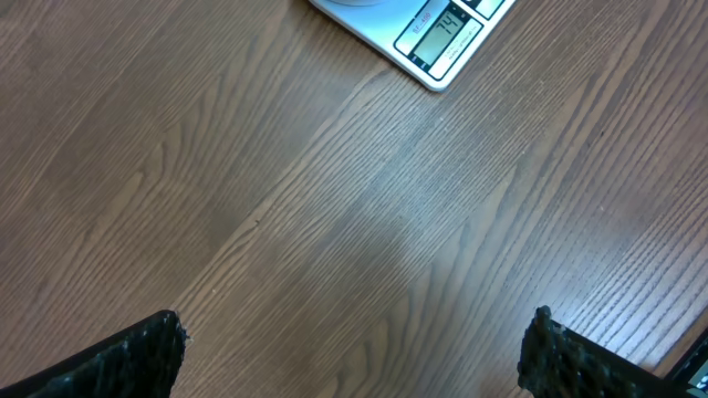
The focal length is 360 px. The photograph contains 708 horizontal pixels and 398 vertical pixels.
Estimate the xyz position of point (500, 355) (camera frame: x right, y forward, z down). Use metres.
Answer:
(0.127, 0.316, 0.138)

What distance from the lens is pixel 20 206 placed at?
38.2 centimetres

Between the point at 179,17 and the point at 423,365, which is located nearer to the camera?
the point at 423,365

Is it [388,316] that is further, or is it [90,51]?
[90,51]

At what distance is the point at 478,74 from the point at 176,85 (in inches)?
12.05

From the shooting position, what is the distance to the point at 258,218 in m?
0.351

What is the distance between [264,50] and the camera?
0.366 meters

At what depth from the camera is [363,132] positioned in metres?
0.347

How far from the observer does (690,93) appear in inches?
12.46

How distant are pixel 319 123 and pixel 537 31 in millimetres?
224

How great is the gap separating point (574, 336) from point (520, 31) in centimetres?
34.0

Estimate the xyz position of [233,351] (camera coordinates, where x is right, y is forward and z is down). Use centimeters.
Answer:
(-11.8, 34.2, 14.5)

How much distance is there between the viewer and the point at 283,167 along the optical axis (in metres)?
0.353

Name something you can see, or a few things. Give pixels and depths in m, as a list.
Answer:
- scale (436, 40): 0.329 m

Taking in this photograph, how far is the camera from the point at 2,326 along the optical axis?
372mm

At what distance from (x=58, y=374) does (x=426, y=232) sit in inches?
11.61

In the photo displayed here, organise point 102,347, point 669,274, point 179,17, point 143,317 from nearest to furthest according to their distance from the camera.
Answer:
1. point 102,347
2. point 669,274
3. point 143,317
4. point 179,17

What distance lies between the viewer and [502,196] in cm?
32.8
